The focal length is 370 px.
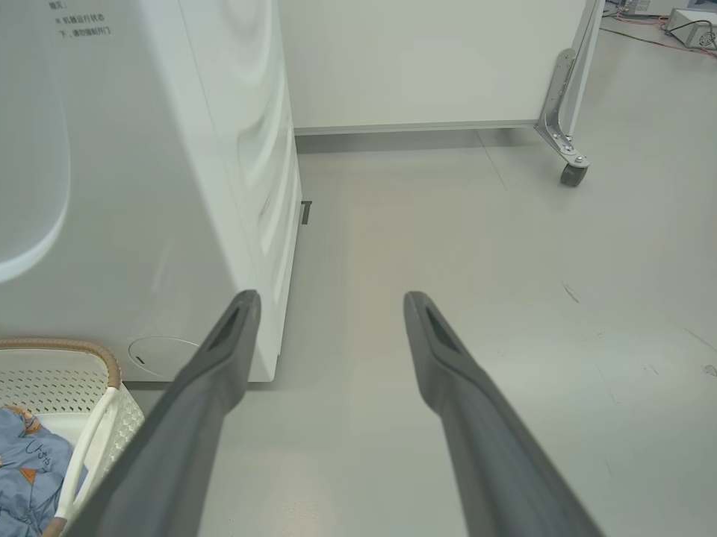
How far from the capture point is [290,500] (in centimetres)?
36.7

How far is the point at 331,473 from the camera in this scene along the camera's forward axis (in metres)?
0.388

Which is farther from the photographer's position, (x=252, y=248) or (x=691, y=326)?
(x=691, y=326)

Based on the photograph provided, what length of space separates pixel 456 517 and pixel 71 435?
433mm

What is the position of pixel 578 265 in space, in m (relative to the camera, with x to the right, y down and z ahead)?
(0.348, -0.005, 0.616)

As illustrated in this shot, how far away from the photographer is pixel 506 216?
0.705 meters

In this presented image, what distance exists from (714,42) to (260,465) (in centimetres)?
205.4

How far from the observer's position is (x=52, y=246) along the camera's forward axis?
0.256 meters

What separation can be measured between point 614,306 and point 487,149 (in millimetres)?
473

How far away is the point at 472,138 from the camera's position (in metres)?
0.926

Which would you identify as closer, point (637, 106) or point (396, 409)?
point (396, 409)

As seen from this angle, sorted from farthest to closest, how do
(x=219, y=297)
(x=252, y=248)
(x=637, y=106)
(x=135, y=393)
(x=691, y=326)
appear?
(x=637, y=106)
(x=691, y=326)
(x=135, y=393)
(x=252, y=248)
(x=219, y=297)

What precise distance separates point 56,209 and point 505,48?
0.797 m

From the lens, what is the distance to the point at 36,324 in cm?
32.5

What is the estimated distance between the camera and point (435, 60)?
72.5cm

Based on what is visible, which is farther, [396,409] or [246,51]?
[396,409]

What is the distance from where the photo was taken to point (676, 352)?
0.505 meters

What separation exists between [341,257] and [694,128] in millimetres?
993

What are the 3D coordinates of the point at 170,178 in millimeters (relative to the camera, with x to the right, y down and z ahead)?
(-124, -60, 227)

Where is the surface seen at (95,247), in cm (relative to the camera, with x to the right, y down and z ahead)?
(-20.5, -1.7, 26.1)

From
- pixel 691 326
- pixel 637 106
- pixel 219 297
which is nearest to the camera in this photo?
pixel 219 297

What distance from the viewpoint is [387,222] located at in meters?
0.689

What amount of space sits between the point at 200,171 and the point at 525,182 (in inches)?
28.30
